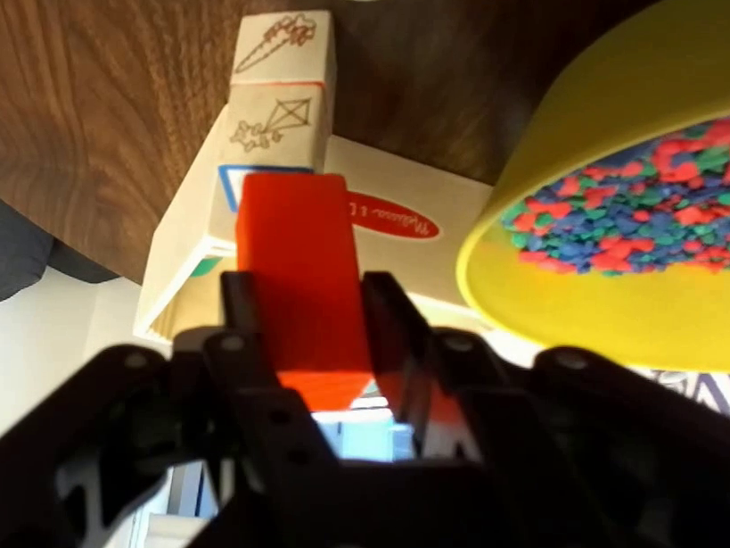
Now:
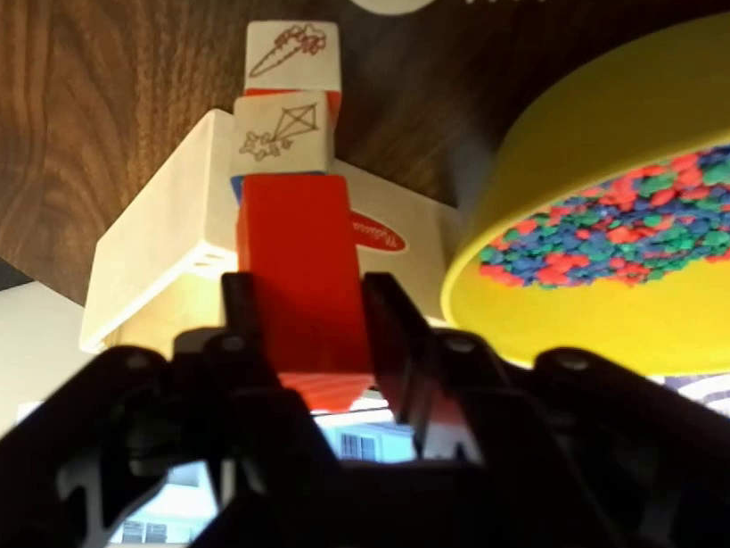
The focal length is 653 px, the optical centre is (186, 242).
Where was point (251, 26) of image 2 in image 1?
[244, 21]
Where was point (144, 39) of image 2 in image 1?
[149, 41]
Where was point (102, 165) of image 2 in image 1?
[140, 161]
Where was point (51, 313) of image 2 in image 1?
hidden
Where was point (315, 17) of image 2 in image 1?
[307, 7]
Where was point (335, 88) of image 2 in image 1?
[321, 78]
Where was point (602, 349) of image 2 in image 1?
[680, 343]
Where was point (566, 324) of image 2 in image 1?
[636, 314]
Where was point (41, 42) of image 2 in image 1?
[59, 51]
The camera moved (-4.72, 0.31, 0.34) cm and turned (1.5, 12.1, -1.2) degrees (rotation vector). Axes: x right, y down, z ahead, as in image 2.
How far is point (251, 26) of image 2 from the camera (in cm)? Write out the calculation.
Same point in image 1: (244, 21)
Lens distortion: small
With the camera's turn undone = (244, 21) rotated by (-1.5, -12.1, 1.2) degrees = (110, 39)
Shift in x = 110 − 251 = -141 px
Pixels from centre = 110 − 186 = -76 px
Depth = (focal length × move right − pixels from centre × move ahead) / shift = (653 × (-4.72) − (-76) × 0.34) / (-141) = (-3082.16 − (-25.84)) / (-141) = -3056.32 / (-141) = 21.7 cm
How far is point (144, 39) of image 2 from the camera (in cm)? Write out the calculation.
Same point in image 1: (149, 41)
Lens distortion: small
With the camera's turn undone = (149, 41) rotated by (-1.5, -12.1, 1.2) degrees = (12, 51)
Shift in x = 12 − 144 = -132 px
Pixels from centre = 12 − 186 = -174 px
Depth = (focal length × move right − pixels from centre × move ahead) / shift = (653 × (-4.72) − (-174) × 0.34) / (-132) = (-3082.16 − (-59.16)) / (-132) = -3023 / (-132) = 22.9 cm
